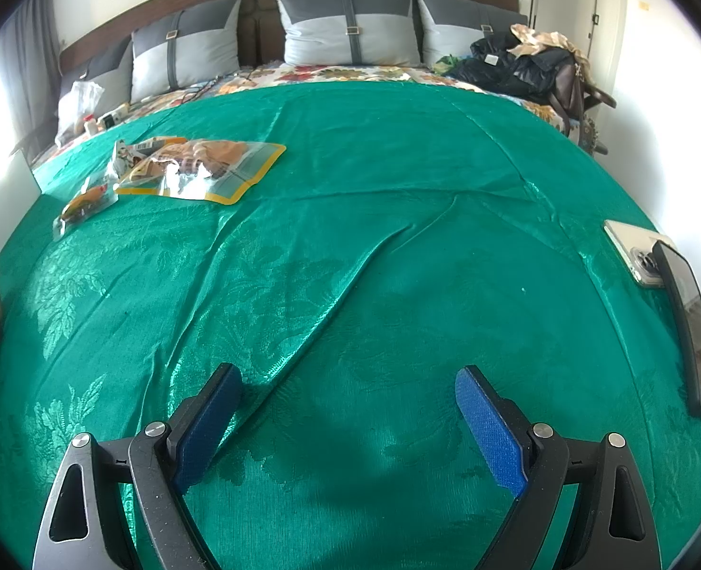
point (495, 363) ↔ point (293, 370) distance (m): 0.088
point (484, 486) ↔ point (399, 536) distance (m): 0.037
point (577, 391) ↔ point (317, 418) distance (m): 0.122
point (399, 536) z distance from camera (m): 0.074
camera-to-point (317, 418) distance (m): 0.103
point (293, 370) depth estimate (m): 0.115
